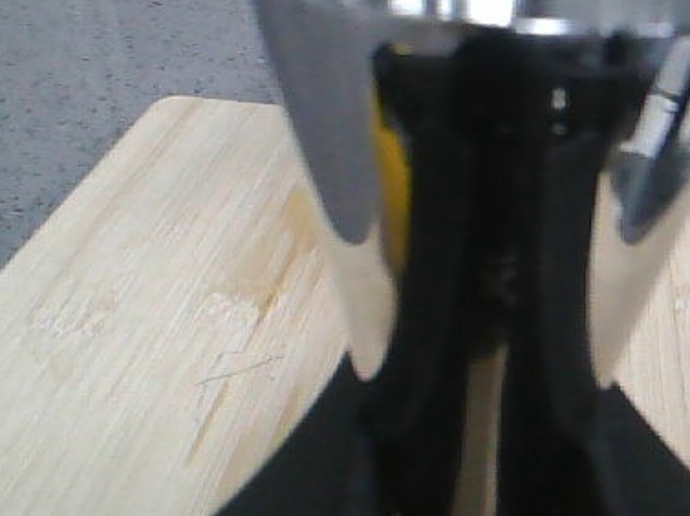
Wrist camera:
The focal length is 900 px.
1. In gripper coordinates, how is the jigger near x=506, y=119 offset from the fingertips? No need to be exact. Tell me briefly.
Approximately 0 cm right, 5 cm up and 4 cm back.
